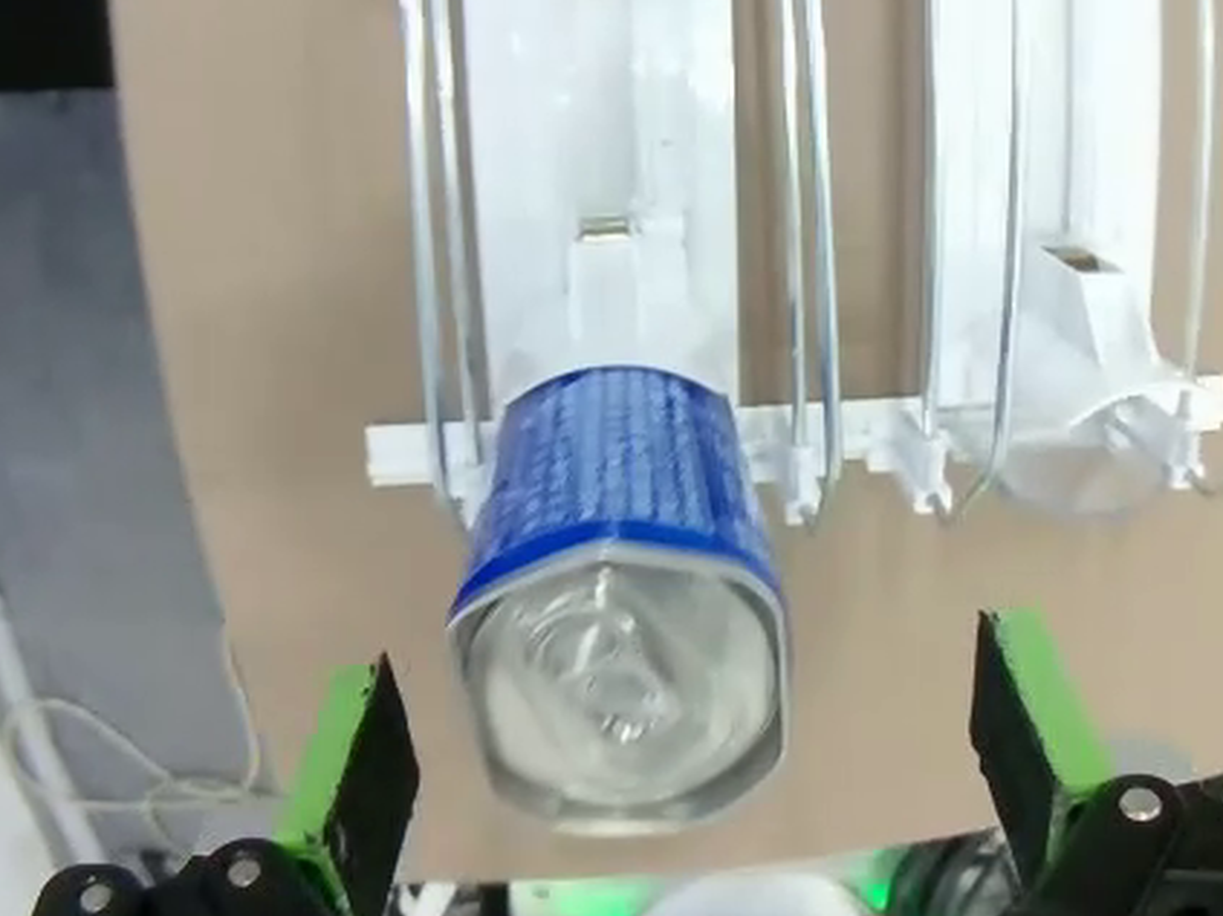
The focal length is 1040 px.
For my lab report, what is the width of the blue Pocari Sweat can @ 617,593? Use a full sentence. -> In reality, the blue Pocari Sweat can @ 617,593 is 1.8in wide.
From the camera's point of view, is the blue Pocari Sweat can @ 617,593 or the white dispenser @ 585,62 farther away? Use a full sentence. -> Between the white dispenser @ 585,62 and the blue Pocari Sweat can @ 617,593, the object deeper in the scene is the white dispenser.
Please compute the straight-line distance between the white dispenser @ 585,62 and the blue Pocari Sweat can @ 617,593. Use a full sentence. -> Measured in 3D, the distance from the white dispenser @ 585,62 to the blue Pocari Sweat can @ 617,593 is 6.0in.
